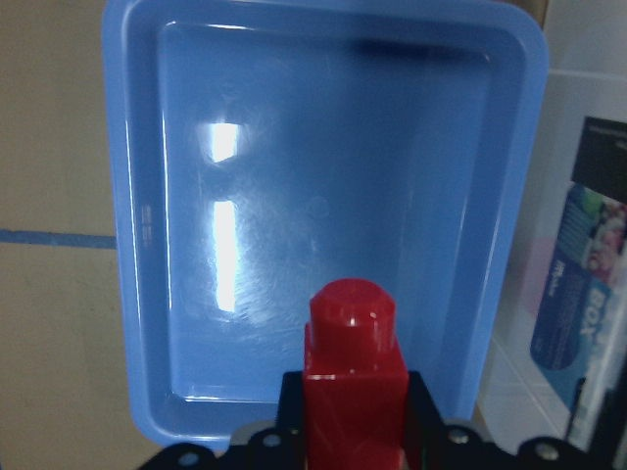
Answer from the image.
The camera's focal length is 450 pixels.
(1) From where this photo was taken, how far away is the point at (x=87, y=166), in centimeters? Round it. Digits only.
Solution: 28
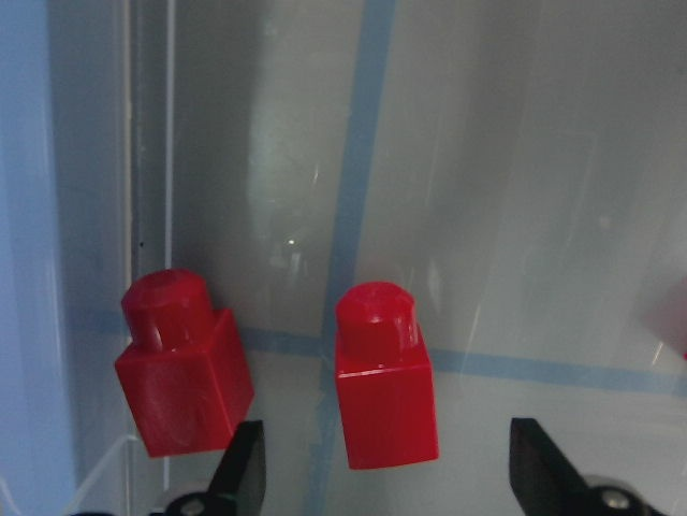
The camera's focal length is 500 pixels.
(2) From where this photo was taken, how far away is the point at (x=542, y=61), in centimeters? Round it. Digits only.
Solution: 16
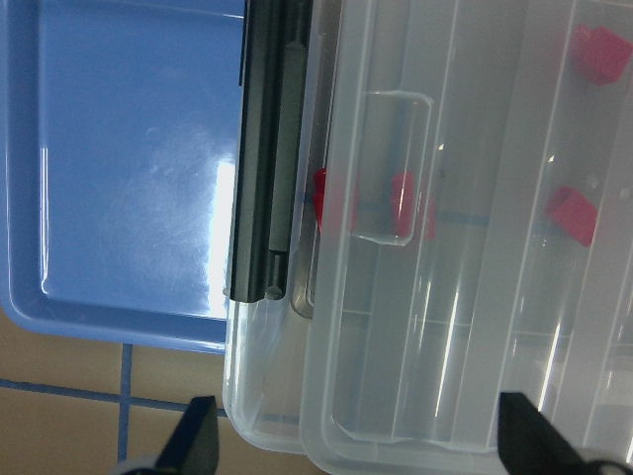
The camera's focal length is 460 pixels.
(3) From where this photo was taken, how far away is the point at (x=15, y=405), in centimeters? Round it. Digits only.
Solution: 48
